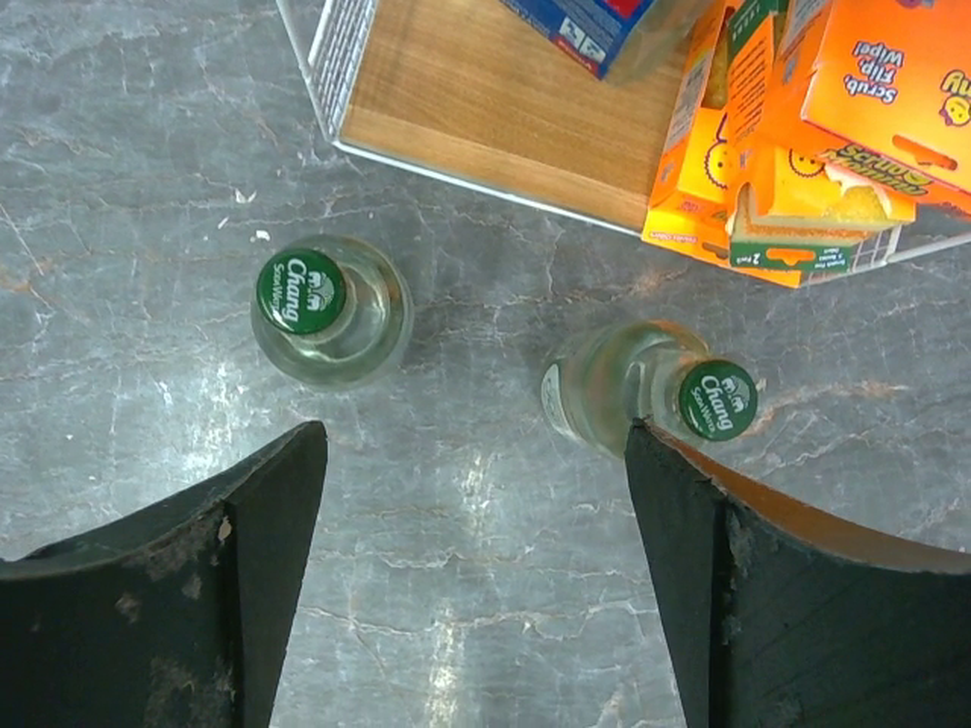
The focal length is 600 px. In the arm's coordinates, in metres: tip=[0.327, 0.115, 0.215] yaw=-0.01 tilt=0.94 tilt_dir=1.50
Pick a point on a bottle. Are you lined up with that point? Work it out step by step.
Bottle: pixel (331, 311)
Where the gripper would land if lowered vertically: (446, 413)
Offset right in the image ≈ -0.040 m
Offset up in the image ≈ 0.037 m
Image right, in the arm's axes = (cos(yaw), sin(yaw)) = (cos(-0.01), sin(-0.01)) = (1.000, -0.010)
Image up, in the arm's axes = (-sin(yaw), cos(yaw)) = (0.010, 1.000)
Move = offset right × image right + offset up × image up = -0.040 × (1.000, -0.010) + 0.037 × (0.010, 1.000) = (-0.040, 0.037) m
Target = tip + move = (0.327, 0.115) + (-0.040, 0.037) = (0.287, 0.152) m
Length of the move = √((-0.040)² + 0.037²) = 0.054 m
Lined up (within 0.02 m)? 0.054 ≥ 0.02, so no
